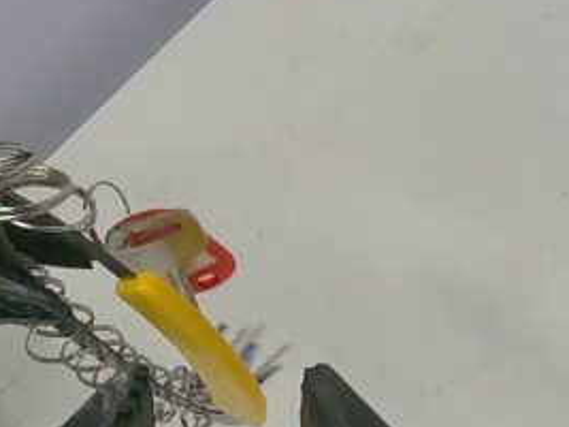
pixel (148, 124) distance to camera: 0.756 metres.
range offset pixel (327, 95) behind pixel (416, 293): 0.163 metres.
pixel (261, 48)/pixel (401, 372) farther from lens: Pixel (261, 48).
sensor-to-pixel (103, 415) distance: 0.112 metres.
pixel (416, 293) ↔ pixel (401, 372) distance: 0.054 metres.
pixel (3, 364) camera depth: 0.635 metres.
